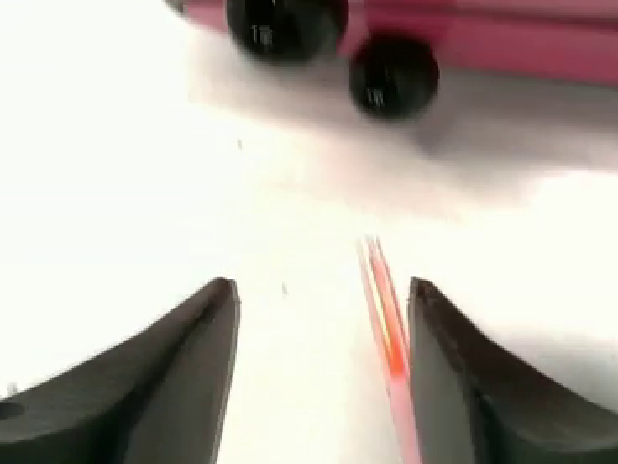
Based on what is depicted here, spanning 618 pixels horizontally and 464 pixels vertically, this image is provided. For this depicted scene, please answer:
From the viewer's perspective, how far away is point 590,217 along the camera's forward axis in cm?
20.6

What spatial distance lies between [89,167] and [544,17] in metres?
0.255

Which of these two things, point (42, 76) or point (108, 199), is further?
point (42, 76)

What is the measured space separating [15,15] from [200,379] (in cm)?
35.6

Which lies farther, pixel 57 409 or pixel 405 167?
pixel 405 167

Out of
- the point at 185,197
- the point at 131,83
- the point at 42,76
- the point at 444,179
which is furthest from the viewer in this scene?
the point at 42,76

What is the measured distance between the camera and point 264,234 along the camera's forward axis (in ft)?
0.908

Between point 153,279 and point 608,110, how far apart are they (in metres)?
0.208

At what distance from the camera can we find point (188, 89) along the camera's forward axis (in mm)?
309

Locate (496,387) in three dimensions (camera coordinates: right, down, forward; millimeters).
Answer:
(25, 21, 87)

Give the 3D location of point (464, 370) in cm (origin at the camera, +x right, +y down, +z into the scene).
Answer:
(2.2, 2.0, 9.3)

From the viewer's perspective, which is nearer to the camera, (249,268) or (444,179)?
(444,179)

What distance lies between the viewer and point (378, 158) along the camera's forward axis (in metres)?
0.250

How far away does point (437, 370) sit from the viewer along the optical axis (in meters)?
0.094

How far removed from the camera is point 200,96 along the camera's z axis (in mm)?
304

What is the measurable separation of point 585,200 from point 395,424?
10.3 cm

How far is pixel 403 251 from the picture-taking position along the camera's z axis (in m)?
0.241

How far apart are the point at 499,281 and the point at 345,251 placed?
0.062m

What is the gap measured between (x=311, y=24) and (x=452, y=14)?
4.1 centimetres

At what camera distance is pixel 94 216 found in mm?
337

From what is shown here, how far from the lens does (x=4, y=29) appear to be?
39.9 cm

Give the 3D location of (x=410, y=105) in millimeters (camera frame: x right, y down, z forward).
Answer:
(32, -39, 202)

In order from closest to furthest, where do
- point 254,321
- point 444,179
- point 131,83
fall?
point 444,179, point 254,321, point 131,83
